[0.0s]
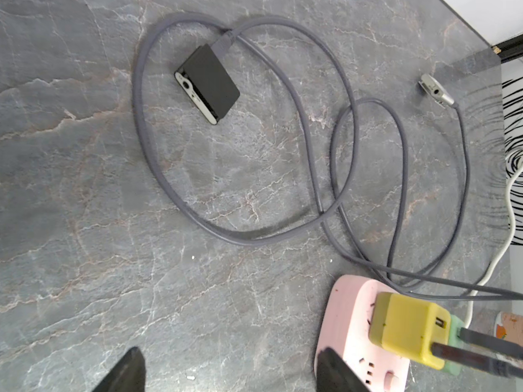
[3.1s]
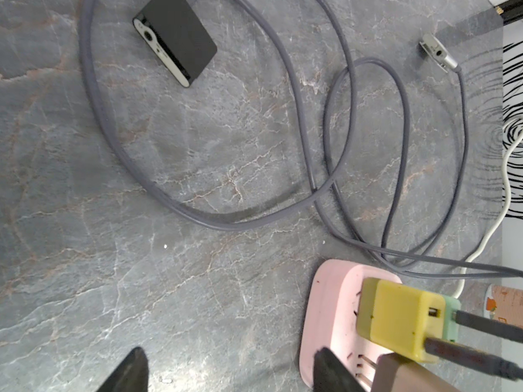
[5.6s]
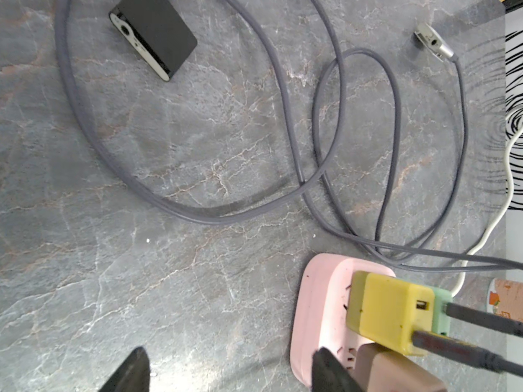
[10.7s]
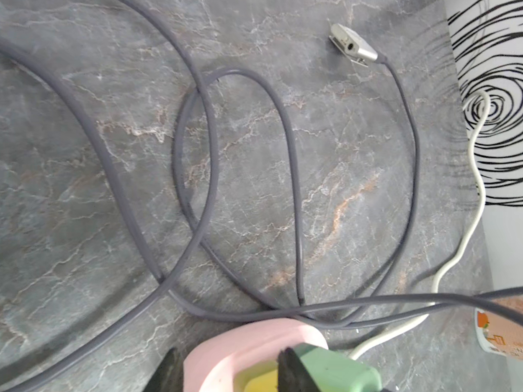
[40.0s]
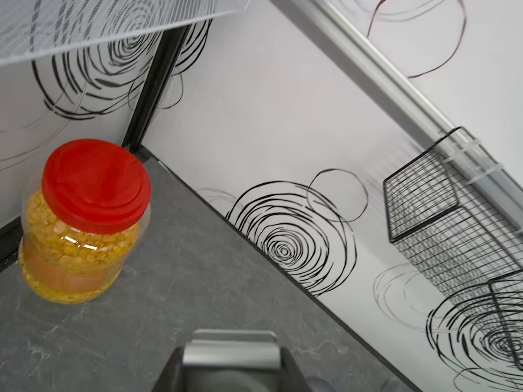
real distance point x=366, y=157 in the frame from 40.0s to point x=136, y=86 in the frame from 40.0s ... 45 cm
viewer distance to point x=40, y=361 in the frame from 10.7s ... 11 cm
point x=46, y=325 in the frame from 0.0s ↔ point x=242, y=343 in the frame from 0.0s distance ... 13 cm
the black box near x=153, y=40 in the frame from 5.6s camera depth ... 14 cm
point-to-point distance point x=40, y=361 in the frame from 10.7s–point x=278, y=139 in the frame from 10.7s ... 19 cm
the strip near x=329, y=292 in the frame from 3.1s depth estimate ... 22 cm
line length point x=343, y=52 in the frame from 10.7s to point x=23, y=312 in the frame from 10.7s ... 29 cm
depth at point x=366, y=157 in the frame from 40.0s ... 54 cm
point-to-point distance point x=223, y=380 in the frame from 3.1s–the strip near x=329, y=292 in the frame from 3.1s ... 10 cm
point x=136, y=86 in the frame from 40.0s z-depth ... 51 cm
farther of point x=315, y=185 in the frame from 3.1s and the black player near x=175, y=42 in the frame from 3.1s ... point x=315, y=185 in the frame from 3.1s
